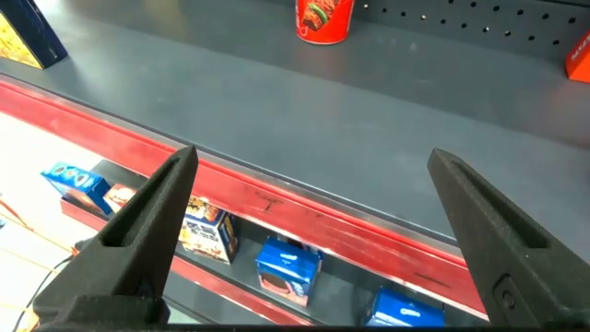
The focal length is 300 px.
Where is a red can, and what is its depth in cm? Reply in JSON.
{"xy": [323, 15], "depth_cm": 35.8}
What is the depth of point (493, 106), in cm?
32.3
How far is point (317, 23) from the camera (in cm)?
36.6
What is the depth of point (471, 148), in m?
0.28
